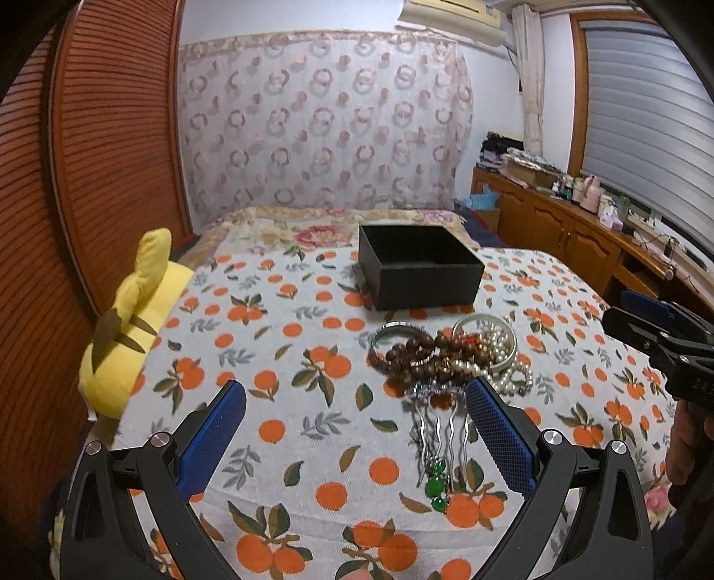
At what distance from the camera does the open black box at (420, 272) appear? Looks like 0.282 m.
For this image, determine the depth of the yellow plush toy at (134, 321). Estimated at 0.396 m.
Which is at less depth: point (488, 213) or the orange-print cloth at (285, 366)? That's the orange-print cloth at (285, 366).
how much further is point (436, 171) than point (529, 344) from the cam It's 1.735 m deeper.
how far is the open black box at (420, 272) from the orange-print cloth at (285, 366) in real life approx 0.164 m
